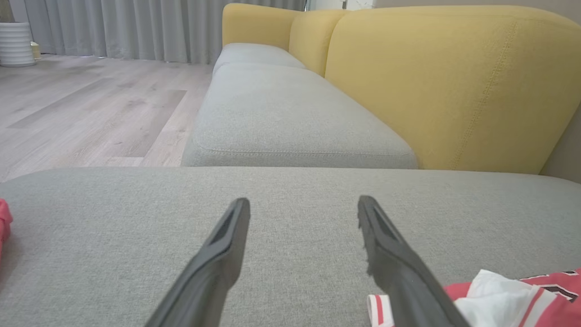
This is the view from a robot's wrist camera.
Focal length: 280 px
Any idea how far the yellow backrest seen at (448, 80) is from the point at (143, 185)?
The 3D distance between the yellow backrest seen at (448, 80) and the point at (143, 185) comes to 68.2 centimeters.
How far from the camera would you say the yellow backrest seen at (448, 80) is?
The yellow backrest seen at (448, 80) appears at a camera distance of 65.3 centimeters.
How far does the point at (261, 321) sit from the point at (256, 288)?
The actual distance between the point at (256, 288) and the point at (261, 321) is close to 2.9 centimeters.
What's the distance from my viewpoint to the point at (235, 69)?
The depth of the point at (235, 69) is 126.3 centimeters.
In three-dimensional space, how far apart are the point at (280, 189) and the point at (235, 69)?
A straight line from the point at (280, 189) to the point at (235, 69) would be 102.7 centimeters long.
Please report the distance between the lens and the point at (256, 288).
The estimated depth of the point at (256, 288) from the camera is 22.2 centimeters.
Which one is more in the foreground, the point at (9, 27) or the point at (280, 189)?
For the point at (9, 27) versus the point at (280, 189), closer to the camera is the point at (280, 189).
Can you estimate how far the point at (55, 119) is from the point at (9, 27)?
The vector from the point at (9, 27) to the point at (55, 119) has a length of 179.9 centimeters.
